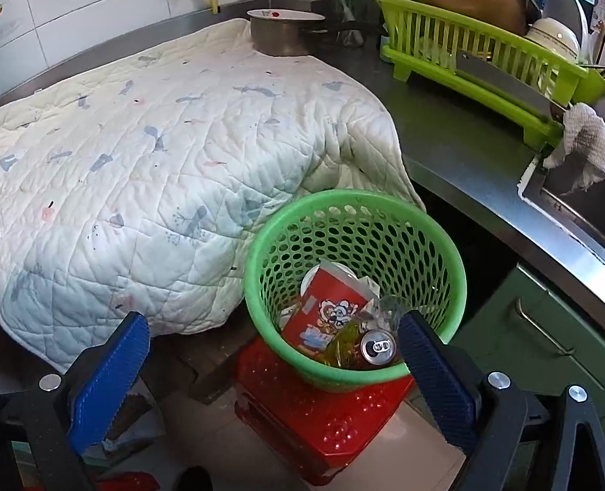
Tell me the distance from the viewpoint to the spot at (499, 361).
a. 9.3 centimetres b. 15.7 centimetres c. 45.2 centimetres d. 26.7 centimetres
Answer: c. 45.2 centimetres
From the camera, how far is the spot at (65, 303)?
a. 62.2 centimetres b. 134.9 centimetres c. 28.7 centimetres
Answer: c. 28.7 centimetres
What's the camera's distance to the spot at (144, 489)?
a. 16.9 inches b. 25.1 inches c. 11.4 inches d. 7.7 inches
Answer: b. 25.1 inches
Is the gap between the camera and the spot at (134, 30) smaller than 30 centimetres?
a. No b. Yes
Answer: a. No
